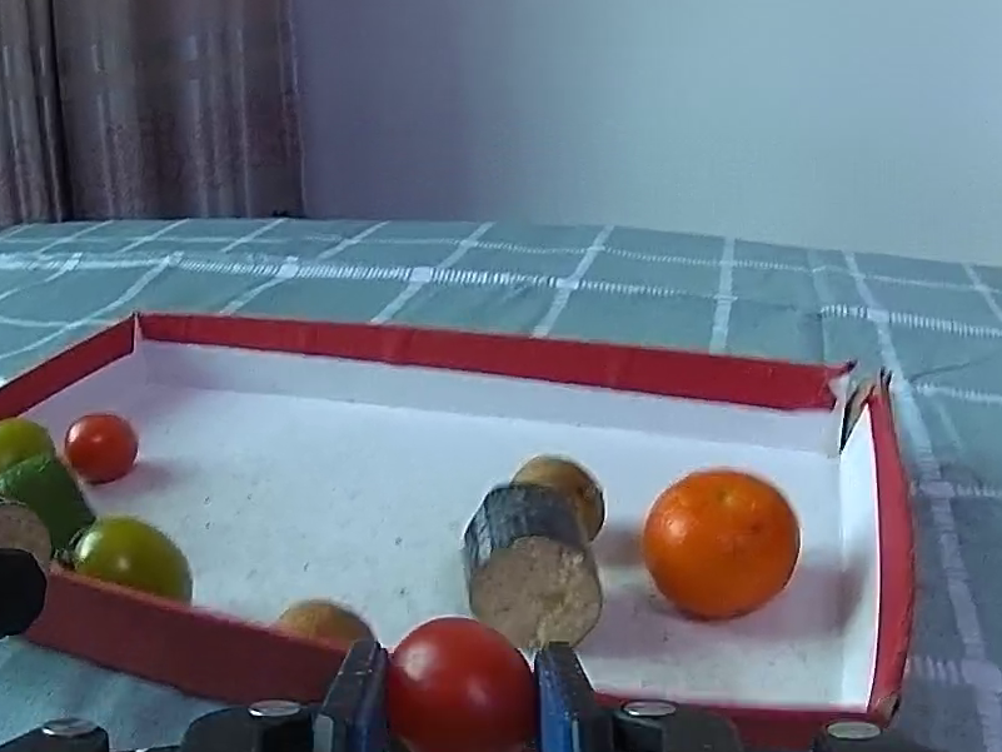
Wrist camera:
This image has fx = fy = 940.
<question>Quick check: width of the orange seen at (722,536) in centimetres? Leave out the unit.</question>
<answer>4.3</answer>
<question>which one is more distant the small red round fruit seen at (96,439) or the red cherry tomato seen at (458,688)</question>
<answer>small red round fruit</answer>
